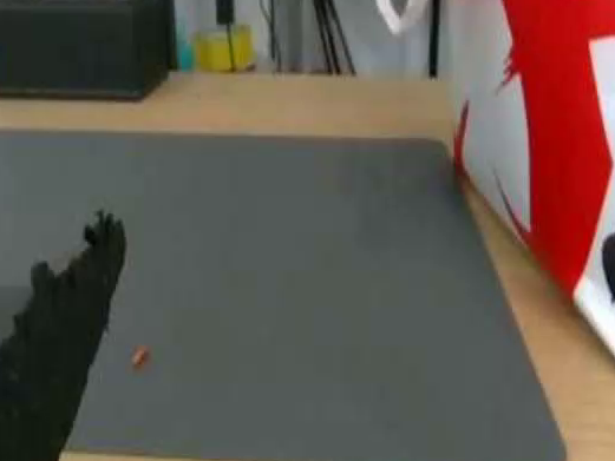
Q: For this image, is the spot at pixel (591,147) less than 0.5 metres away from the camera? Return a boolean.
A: true
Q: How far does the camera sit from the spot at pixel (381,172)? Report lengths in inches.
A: 20.5 inches
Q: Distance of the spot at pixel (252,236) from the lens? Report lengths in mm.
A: 421 millimetres
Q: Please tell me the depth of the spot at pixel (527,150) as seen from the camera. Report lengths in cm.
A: 33.3 centimetres
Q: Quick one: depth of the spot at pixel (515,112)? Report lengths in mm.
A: 336 millimetres
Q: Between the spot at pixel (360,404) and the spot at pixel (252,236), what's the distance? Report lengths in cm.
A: 16.7 centimetres
